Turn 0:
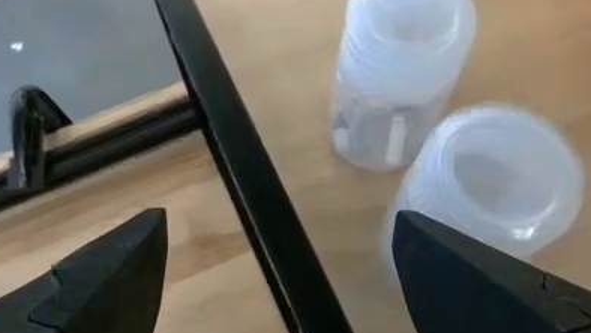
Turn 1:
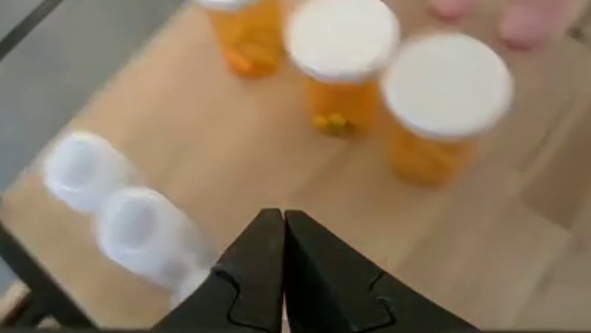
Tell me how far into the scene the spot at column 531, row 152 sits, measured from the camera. 40.0 cm
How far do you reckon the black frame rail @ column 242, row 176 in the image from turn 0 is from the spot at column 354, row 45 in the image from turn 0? 4.5 cm
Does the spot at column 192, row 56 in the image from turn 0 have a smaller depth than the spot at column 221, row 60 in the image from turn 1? yes
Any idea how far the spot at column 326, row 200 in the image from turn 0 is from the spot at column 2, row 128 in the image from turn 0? 144.3 cm
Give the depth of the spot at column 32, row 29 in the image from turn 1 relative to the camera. 161.3 cm
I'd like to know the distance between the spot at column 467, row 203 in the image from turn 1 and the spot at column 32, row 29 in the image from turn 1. 169.8 cm
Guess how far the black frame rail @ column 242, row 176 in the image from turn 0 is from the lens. 13.3 cm
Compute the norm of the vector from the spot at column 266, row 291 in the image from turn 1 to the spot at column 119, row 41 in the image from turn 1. 165.0 cm
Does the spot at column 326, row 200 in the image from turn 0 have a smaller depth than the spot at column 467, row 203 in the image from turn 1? yes
